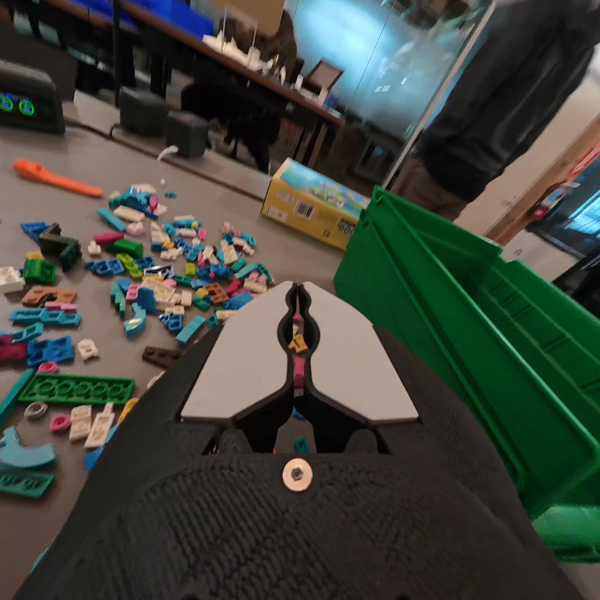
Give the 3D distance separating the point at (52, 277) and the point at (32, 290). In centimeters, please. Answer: 1.5 centimeters.
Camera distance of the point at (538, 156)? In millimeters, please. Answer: 3562 millimeters.
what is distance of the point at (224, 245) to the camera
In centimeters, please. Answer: 30.8 centimeters.
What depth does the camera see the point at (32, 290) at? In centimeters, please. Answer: 17.5 centimeters.
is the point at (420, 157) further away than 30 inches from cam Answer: Yes.
